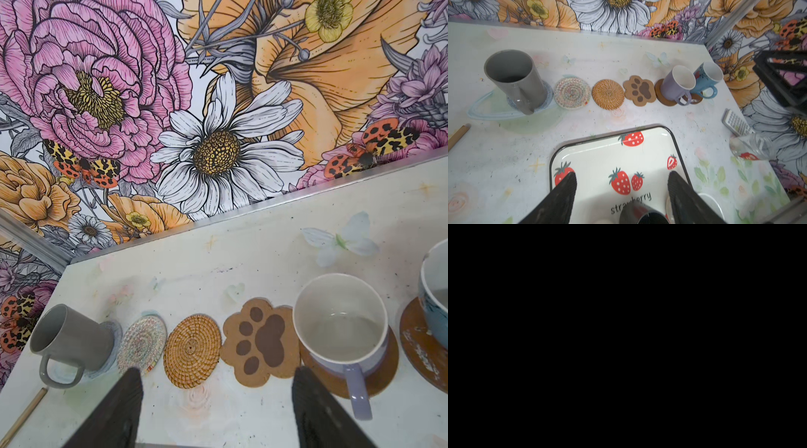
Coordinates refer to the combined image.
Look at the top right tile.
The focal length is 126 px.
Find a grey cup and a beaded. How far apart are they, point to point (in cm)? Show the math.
Grey cup: pixel (514, 77), depth ≈ 31.2 cm
Beaded: pixel (572, 94), depth ≈ 38.4 cm
Gap in the image plane ≈ 11.9 cm
Depth gap = 38.4 - 31.2 = 7.2 cm
Distance = √(gap in the image plane² + depth gap²) = √(11.9² + 7.2²) = 13.9 cm
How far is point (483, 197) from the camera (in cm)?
25.5
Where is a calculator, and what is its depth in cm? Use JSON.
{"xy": [735, 124], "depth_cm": 50.2}
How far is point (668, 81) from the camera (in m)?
0.418
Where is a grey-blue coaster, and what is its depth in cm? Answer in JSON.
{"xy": [549, 97], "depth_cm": 36.3}
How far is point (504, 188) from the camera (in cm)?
26.8
